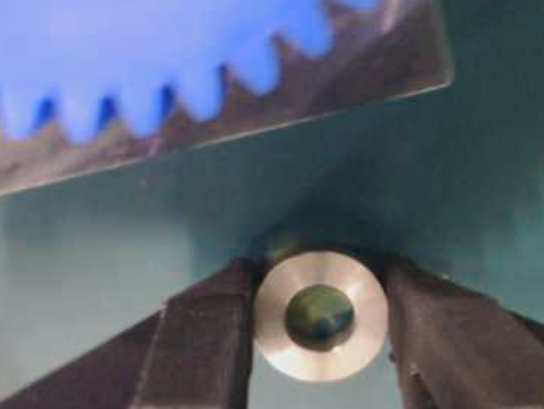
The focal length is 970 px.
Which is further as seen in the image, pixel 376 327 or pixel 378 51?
pixel 376 327

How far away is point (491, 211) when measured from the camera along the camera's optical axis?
166mm

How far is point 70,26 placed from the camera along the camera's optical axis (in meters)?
0.095

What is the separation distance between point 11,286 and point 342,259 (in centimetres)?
5.9

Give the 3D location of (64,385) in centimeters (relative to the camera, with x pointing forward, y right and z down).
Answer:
(9.9, -2.1, 1.9)

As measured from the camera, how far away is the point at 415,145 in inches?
6.42

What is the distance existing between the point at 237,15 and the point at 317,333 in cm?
8.9

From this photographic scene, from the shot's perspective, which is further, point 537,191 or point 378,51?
point 537,191

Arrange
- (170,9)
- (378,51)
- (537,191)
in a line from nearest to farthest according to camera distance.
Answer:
(170,9) < (378,51) < (537,191)

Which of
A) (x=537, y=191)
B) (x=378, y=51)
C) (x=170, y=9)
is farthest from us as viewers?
(x=537, y=191)

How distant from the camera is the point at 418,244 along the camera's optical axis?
0.168 m

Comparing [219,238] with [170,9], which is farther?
[219,238]

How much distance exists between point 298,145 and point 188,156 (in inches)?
0.74

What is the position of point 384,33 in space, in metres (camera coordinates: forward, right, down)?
(0.138, 0.016, -0.024)

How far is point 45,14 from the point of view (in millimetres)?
95

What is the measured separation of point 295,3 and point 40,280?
0.307 feet

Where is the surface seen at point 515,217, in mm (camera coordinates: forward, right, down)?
(166, 42, 2)

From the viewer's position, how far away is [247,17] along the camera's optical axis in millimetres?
95

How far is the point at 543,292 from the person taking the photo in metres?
0.170

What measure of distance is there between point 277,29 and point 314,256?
0.078 meters

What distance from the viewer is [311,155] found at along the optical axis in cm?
16.4

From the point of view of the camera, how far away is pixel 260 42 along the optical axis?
3.74 inches
